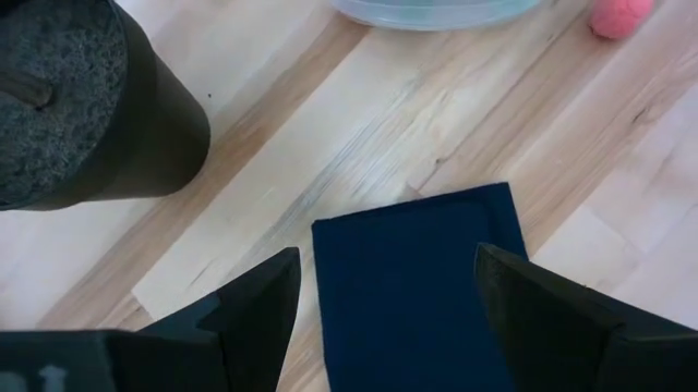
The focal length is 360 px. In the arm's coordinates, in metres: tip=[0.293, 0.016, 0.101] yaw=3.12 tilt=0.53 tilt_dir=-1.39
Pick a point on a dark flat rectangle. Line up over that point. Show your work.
Dark flat rectangle: pixel (420, 294)
Going straight down, the gripper lands at: (390, 260)
Error right in the picture ~ 0.016 m
Error up in the picture ~ -0.020 m
Picture right, in the arm's axes = (cos(yaw), sin(yaw)) = (cos(3.12), sin(3.12)) = (-1.000, 0.022)
Picture up, in the arm's axes = (-sin(yaw), cos(yaw)) = (-0.022, -1.000)
Move = error right * picture right + error up * picture up = 0.016 * (-1.000, 0.022) + (-0.020) * (-0.022, -1.000) = (-0.016, 0.020) m
New position = tip + move = (0.293, 0.016) + (-0.016, 0.020) = (0.277, 0.036) m
Length of the move = sqrt((-0.016)**2 + 0.020**2) = 0.026 m
Lined up before moving (within 0.02 m)? 0.026 >= 0.02, so no
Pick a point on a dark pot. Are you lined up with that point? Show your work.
Dark pot: pixel (98, 109)
Going straight down, the gripper lands at: (390, 260)
Error right in the picture ~ -0.141 m
Error up in the picture ~ 0.075 m
Picture right, in the arm's axes = (cos(yaw), sin(yaw)) = (cos(3.12), sin(3.12)) = (-1.000, 0.022)
Picture up, in the arm's axes = (-sin(yaw), cos(yaw)) = (-0.022, -1.000)
Move = error right * picture right + error up * picture up = -0.141 * (-1.000, 0.022) + 0.075 * (-0.022, -1.000) = (0.139, -0.078) m
New position = tip + move = (0.293, 0.016) + (0.139, -0.078) = (0.432, -0.062) m
Length of the move = sqrt(0.139**2 + (-0.078)**2) = 0.159 m
Lined up (within 0.02 m)? 0.159 >= 0.02, so no
